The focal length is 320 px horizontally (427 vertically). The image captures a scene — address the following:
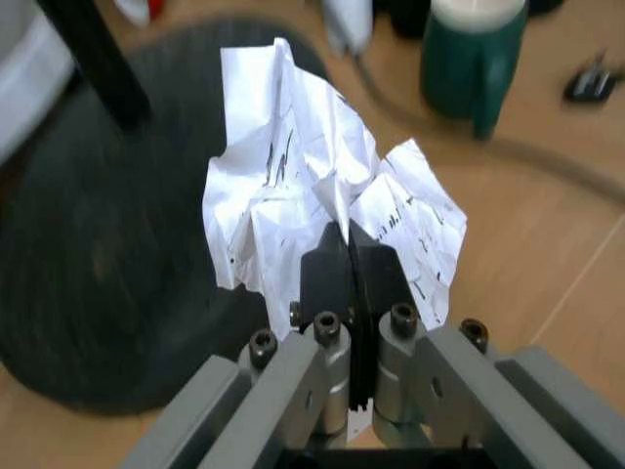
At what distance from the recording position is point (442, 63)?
0.311 metres

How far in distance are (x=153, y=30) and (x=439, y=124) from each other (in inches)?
19.54

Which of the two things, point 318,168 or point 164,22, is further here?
point 164,22

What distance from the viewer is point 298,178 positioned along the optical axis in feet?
0.517

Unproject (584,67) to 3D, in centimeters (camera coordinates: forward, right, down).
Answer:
(36.8, 32.0, -15.0)

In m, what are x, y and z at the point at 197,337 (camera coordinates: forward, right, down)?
(0.277, -0.099, 0.065)

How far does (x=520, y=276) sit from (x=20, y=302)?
51.0cm

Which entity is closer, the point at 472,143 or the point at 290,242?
the point at 290,242

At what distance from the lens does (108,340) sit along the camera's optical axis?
0.293 m

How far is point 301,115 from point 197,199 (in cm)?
21.3

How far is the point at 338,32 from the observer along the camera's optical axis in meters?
0.406

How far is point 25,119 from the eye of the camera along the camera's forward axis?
39.2 centimetres

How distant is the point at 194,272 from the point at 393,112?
0.271 meters

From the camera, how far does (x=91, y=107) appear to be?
17.19 inches

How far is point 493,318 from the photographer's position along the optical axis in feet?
0.926

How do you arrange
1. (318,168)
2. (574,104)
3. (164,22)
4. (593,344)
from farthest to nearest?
(164,22), (574,104), (593,344), (318,168)

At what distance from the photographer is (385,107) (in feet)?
1.304

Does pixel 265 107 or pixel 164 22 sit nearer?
pixel 265 107

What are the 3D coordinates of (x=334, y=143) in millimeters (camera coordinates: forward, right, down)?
(151, 11, -34)

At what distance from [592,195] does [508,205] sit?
7.5 cm

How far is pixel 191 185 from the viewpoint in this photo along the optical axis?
1.130 feet

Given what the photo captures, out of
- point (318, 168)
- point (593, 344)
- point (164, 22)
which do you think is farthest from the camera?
point (164, 22)

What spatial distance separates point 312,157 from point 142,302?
230mm
